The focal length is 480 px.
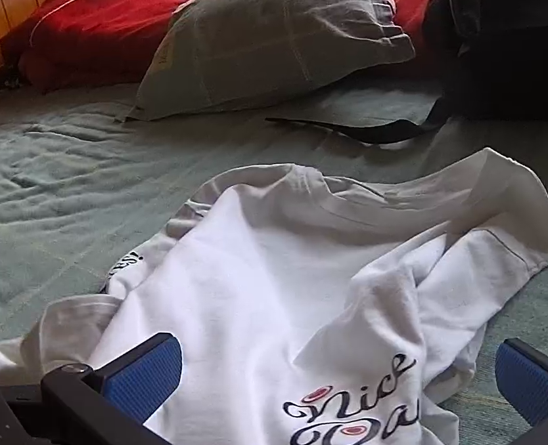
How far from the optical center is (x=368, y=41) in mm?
591

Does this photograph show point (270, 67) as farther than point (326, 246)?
Yes

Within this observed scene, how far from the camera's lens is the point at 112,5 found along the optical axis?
3.460ft

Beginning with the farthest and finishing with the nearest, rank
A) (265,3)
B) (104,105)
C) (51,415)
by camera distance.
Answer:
(104,105) > (265,3) > (51,415)

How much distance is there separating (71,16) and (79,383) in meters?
1.145

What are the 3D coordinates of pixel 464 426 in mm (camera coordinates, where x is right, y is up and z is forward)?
(100, -112, 234)

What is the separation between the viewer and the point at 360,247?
38.0cm

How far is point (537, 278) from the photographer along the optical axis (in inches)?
12.32

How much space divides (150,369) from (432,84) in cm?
62.5

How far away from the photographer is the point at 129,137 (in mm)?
694

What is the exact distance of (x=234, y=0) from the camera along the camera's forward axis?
715mm

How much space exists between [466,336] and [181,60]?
61.6cm

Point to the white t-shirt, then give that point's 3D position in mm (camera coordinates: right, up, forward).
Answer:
(305, 296), at (22, -52, 345)

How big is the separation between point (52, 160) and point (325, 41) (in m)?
0.427

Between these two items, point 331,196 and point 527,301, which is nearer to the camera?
point 527,301

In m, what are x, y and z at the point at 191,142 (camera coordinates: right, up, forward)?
(-0.110, 0.105, 0.635)

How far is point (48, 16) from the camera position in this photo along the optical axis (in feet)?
3.292

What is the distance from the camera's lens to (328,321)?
1.048ft
